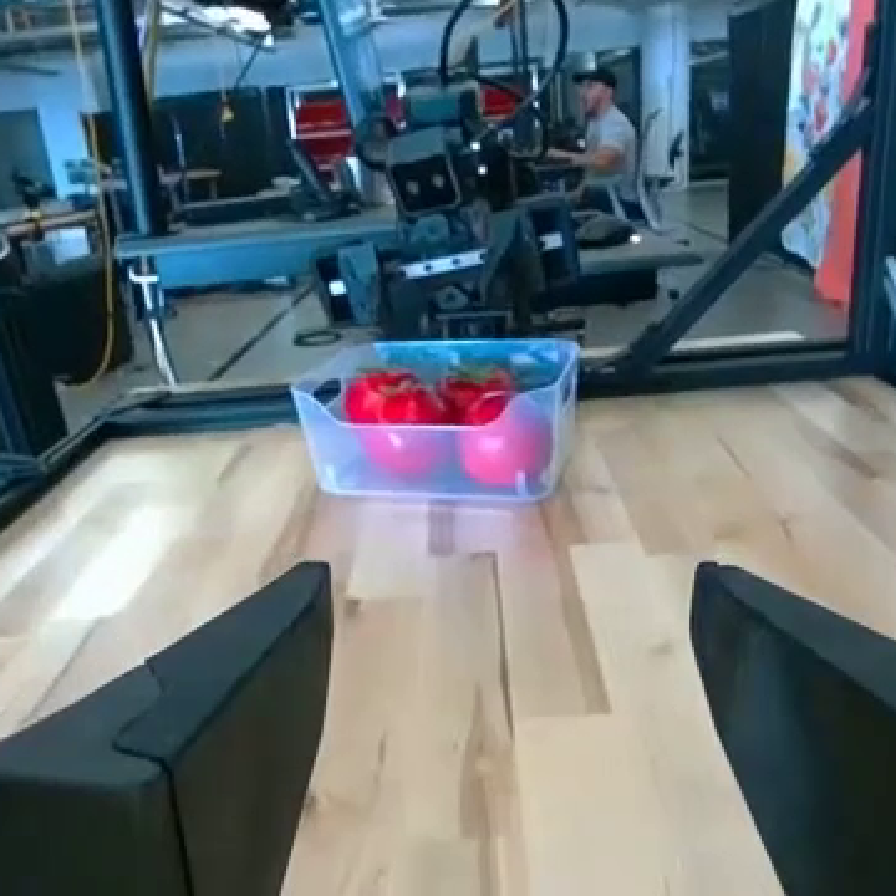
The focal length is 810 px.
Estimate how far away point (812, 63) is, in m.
3.826
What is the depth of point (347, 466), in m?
0.587
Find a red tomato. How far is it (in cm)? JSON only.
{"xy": [504, 444], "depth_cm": 54.2}
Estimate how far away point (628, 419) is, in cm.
69.6
